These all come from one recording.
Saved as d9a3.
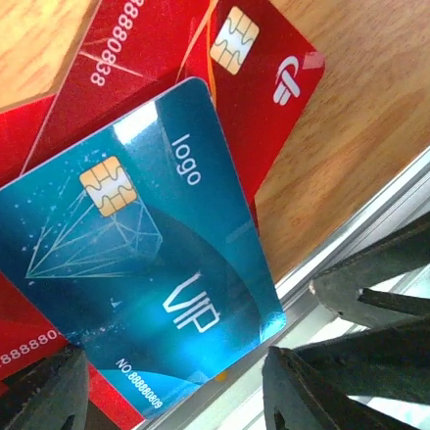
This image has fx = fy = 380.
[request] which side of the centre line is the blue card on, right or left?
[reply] left
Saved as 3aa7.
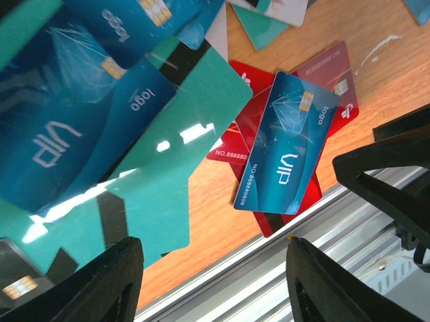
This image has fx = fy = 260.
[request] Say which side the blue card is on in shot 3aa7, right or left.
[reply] right
